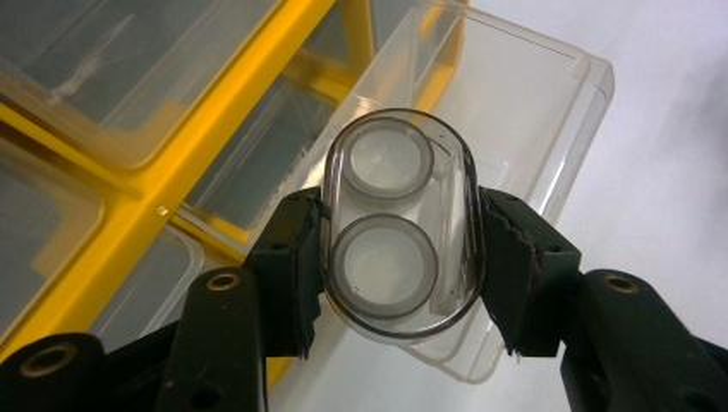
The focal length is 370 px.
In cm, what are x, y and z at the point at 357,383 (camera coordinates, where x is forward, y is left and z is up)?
(27.5, 0.5, -13.1)

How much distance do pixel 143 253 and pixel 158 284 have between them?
0.038ft

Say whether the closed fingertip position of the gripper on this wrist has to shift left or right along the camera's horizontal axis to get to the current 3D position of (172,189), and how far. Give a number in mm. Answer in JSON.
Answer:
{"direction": "left", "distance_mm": 67}

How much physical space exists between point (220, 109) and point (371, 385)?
0.233 m

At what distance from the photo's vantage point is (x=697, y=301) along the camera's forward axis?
0.278 metres

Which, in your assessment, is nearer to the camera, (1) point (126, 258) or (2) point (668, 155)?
(1) point (126, 258)

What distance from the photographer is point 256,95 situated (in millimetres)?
125

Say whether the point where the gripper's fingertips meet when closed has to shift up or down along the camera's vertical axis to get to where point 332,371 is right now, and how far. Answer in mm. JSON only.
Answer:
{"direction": "down", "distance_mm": 117}

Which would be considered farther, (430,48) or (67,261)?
(430,48)

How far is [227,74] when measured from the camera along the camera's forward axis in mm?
120

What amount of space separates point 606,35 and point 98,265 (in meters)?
0.459

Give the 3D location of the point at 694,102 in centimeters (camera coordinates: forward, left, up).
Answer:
(33.8, -30.2, 9.5)

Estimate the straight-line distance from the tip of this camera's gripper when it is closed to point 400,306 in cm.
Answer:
3.5

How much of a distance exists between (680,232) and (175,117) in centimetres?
36.6

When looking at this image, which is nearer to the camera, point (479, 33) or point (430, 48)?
point (430, 48)

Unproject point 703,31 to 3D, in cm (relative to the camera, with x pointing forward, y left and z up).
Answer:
(36.5, -33.3, 17.2)

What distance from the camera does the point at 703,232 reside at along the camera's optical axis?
29.6 centimetres

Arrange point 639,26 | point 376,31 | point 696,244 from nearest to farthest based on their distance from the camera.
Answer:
1. point 376,31
2. point 696,244
3. point 639,26

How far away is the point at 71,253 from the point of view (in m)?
0.100

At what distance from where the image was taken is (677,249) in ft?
0.961

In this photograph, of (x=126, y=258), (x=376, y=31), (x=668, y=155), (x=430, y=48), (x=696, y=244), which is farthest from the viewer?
(x=668, y=155)

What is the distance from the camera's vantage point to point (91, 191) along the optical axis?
4.12 inches

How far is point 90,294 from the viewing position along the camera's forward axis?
3.96 inches

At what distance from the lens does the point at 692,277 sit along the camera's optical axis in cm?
28.5

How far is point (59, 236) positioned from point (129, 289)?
24mm

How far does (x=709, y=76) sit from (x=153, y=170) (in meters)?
0.466

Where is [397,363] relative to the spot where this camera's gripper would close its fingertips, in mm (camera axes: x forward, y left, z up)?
(165, -15, -110)
